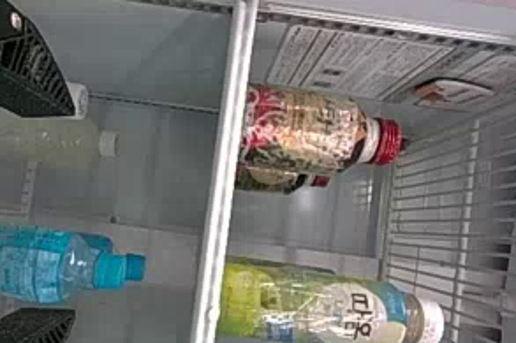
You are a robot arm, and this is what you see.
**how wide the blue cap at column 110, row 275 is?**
About 2.5cm

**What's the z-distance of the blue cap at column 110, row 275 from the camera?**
About 32.0cm

